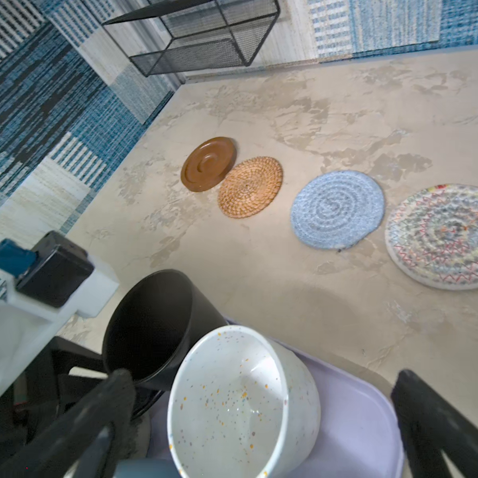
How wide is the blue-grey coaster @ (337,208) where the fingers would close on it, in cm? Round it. Close to 11 cm.
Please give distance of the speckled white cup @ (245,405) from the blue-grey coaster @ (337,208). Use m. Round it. Just about 0.22 m.
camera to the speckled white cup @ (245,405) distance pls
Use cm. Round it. Close to 26 cm.
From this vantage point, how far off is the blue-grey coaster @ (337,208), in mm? Approximately 315 mm.
